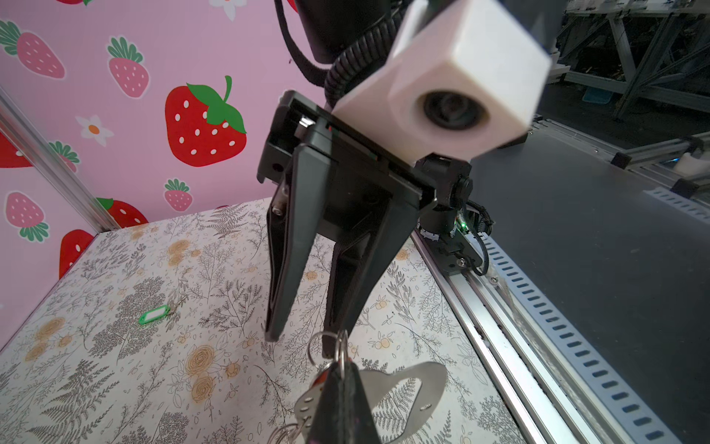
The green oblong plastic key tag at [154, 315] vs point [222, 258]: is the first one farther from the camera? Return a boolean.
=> False
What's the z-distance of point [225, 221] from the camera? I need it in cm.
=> It's about 59.1 cm away.
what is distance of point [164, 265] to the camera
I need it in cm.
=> That's 50.8 cm.
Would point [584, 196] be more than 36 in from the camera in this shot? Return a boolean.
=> False
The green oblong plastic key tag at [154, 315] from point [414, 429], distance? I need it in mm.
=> About 431 mm, straight-line.
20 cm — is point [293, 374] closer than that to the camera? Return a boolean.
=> False
